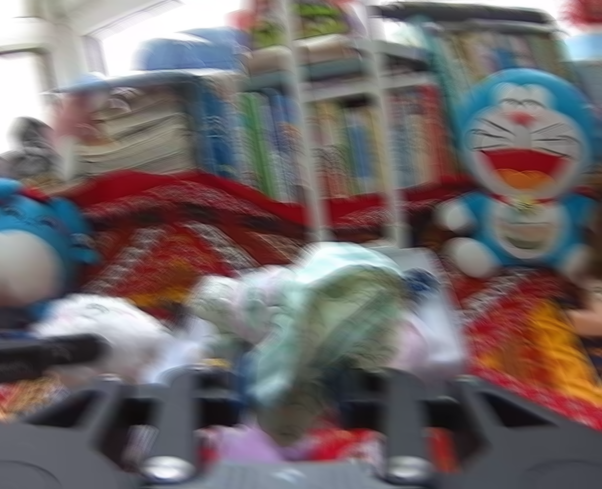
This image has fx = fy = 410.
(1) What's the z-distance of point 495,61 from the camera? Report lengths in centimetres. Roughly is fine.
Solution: 51
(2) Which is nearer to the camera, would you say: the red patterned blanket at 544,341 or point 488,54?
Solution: red patterned blanket at 544,341
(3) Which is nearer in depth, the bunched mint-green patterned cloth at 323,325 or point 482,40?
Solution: bunched mint-green patterned cloth at 323,325
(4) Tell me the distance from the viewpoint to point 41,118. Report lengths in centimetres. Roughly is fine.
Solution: 74
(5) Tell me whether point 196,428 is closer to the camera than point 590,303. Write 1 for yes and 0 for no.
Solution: 1
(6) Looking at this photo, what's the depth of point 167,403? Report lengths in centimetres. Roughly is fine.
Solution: 8
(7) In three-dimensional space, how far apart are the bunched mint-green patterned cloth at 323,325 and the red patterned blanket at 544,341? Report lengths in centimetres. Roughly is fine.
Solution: 32
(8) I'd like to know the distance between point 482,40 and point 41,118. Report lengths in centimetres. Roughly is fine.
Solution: 86
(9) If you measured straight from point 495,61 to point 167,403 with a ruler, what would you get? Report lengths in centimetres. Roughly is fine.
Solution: 62
